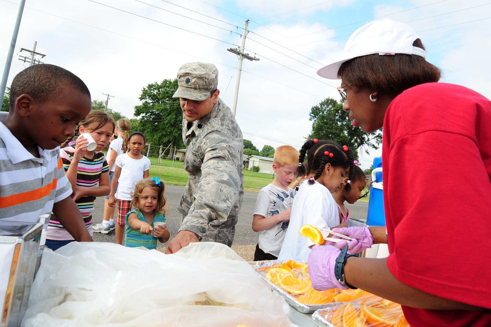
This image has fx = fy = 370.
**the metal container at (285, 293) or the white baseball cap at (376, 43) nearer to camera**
the white baseball cap

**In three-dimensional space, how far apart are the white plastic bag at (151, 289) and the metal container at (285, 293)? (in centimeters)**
42.1 cm

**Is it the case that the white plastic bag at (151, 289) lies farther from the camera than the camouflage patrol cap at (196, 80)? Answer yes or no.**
no

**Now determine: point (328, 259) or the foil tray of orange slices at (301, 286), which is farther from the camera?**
the foil tray of orange slices at (301, 286)

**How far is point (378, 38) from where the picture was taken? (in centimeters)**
77.4 cm

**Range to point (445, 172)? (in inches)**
21.8 in

